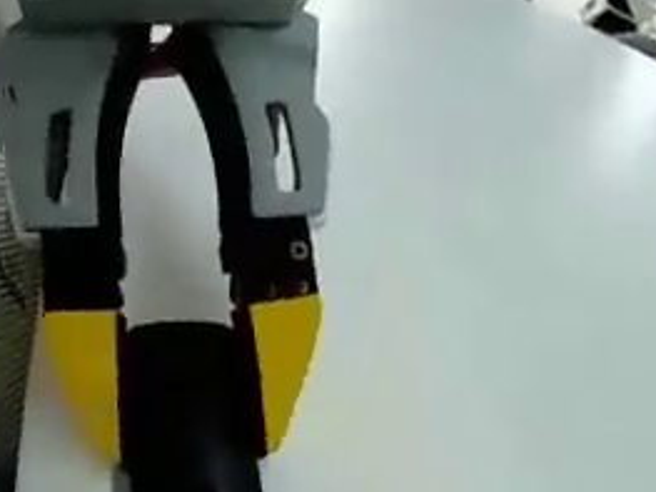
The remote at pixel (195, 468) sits 136 millimetres from the camera.
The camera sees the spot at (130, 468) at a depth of 138 millimetres.
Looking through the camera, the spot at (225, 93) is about 139 millimetres away.
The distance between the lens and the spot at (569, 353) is 225 millimetres.
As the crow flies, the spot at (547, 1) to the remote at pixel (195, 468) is 4220 millimetres.
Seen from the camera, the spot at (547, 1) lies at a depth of 3443 millimetres.
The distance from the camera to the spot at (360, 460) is 164 millimetres.
